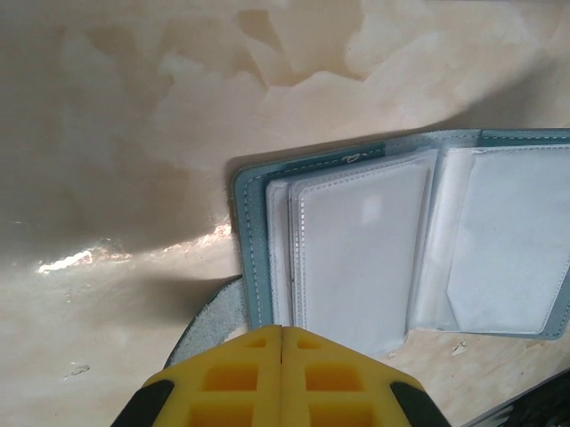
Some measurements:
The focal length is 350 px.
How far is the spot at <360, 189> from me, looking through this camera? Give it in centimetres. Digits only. 12
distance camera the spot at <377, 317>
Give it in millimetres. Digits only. 149
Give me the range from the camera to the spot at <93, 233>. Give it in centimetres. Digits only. 10
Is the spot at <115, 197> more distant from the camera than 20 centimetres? No.
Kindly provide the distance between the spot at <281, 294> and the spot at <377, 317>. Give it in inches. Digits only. 2
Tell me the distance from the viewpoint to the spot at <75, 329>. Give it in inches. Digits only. 4
